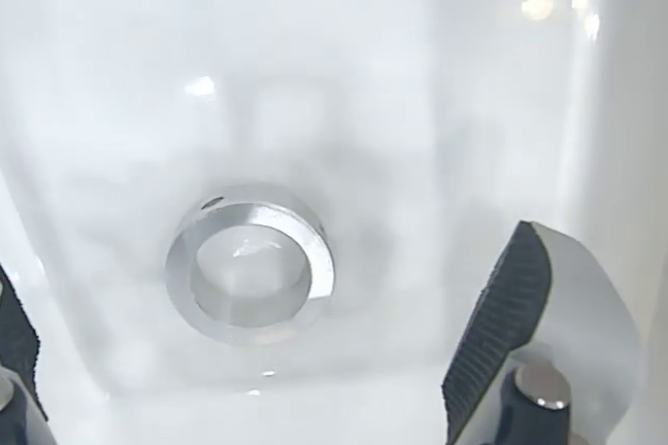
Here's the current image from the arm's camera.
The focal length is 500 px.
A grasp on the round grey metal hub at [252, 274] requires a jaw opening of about 5 cm.
